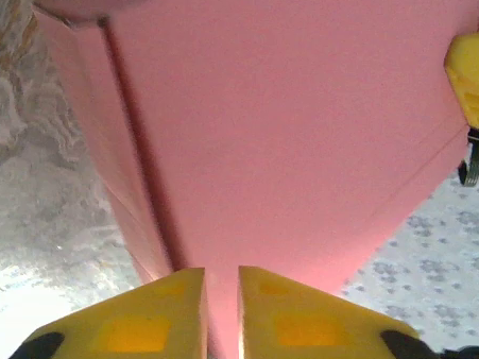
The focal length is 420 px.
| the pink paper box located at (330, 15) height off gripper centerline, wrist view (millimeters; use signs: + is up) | +49 |
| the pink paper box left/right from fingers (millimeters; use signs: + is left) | -35 |
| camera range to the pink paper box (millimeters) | 131 |
